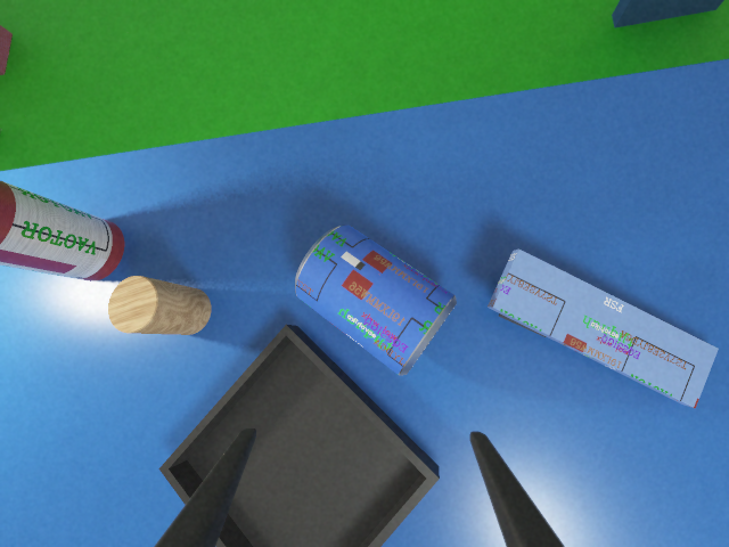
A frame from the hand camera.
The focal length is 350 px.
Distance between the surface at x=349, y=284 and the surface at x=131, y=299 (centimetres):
18.1 cm
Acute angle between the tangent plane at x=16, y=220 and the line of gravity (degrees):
1°
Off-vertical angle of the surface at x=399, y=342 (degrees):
65°
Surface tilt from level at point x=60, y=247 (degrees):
90°
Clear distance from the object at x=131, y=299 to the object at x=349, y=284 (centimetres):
10.6 cm
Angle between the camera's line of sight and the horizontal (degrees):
75°
